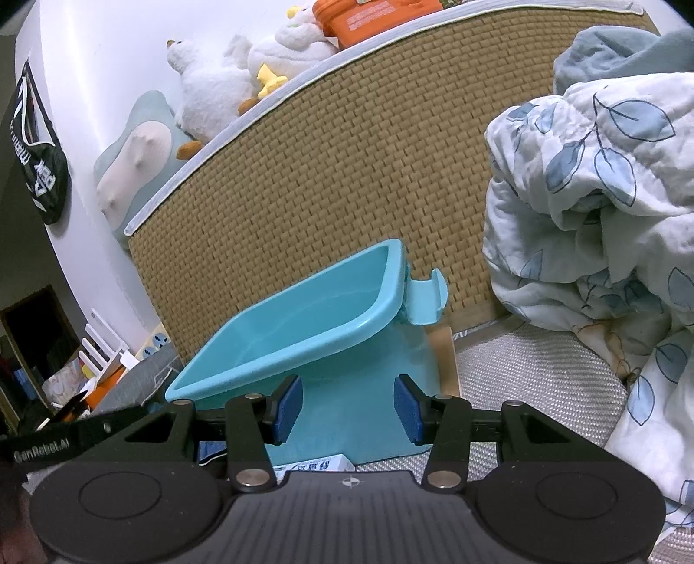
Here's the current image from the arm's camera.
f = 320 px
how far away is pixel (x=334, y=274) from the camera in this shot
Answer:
37.2 centimetres
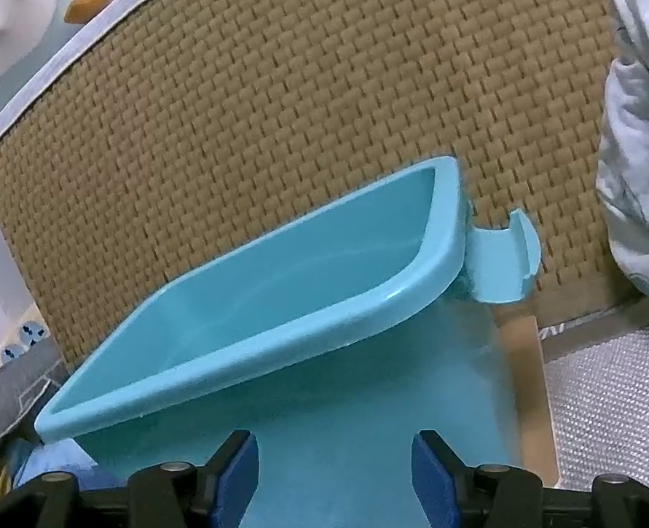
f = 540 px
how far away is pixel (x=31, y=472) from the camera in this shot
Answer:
42.2 centimetres
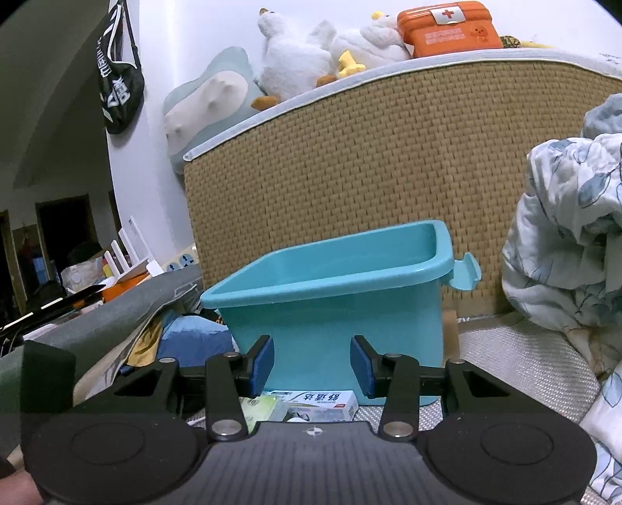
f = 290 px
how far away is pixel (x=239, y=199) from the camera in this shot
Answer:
55.6 centimetres
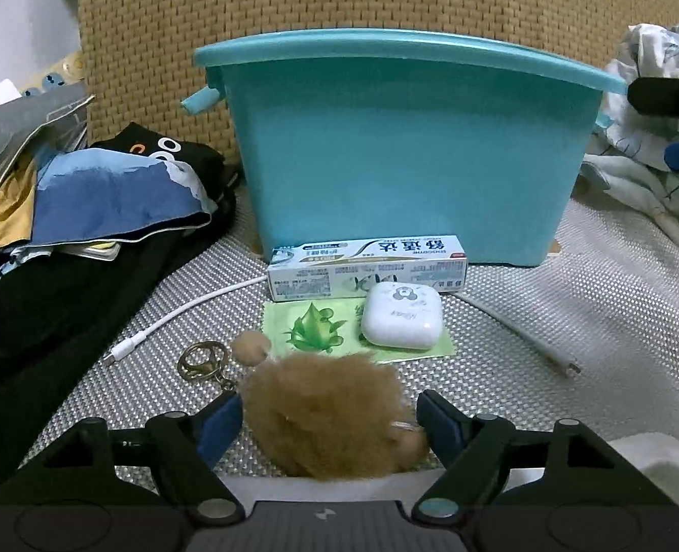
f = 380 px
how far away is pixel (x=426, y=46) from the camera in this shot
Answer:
15.5 centimetres
